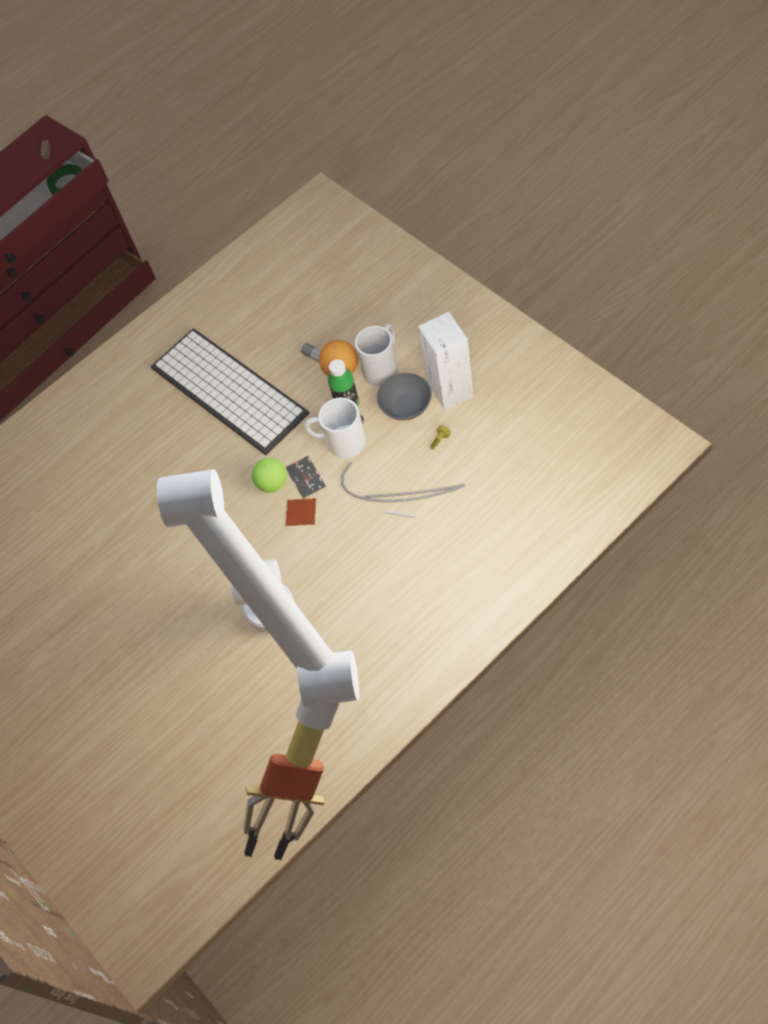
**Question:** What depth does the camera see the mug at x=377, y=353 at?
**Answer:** 243 cm.

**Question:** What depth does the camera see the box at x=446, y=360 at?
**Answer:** 223 cm.

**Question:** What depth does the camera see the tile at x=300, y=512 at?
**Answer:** 229 cm.

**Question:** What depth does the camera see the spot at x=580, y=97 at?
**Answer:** 387 cm.

